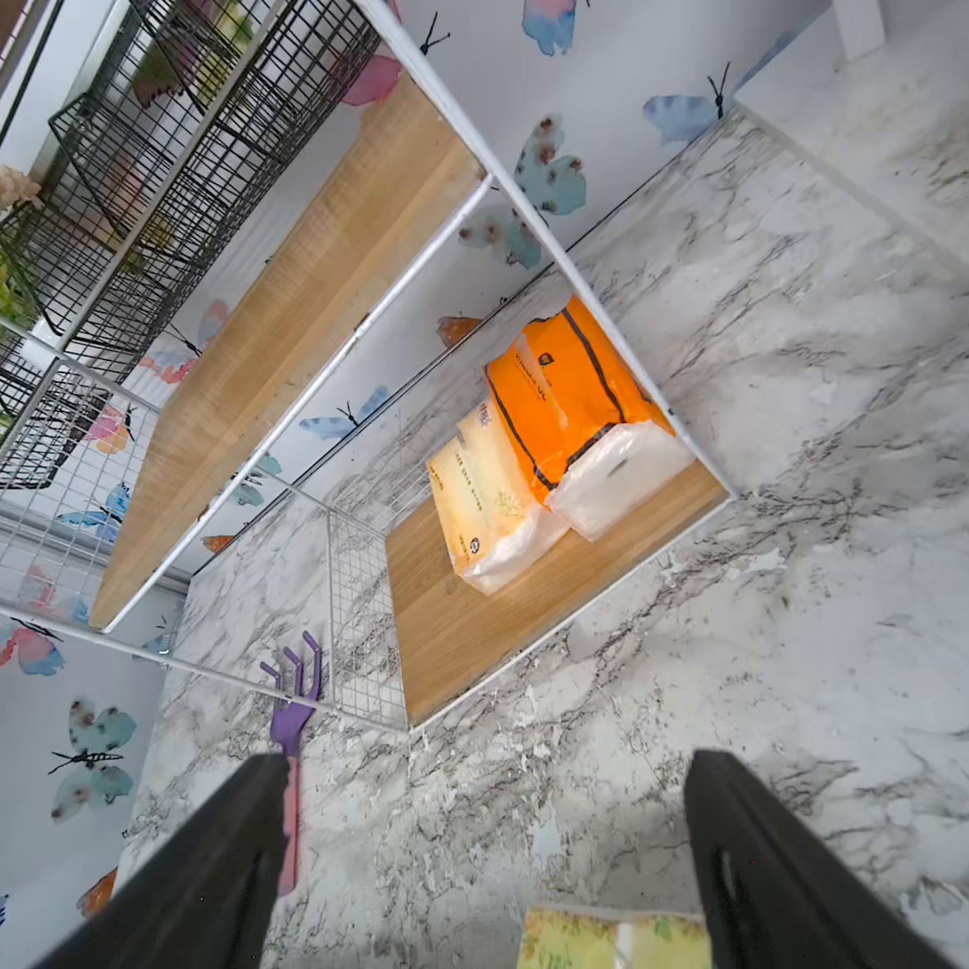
Prompt: The gripper tips — how far from the orange pack? [metres]
Response: 0.285

Prompt: Does the bottom board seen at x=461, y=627 sit on the left-hand side of the gripper in this picture? Return a boolean.
Response: True

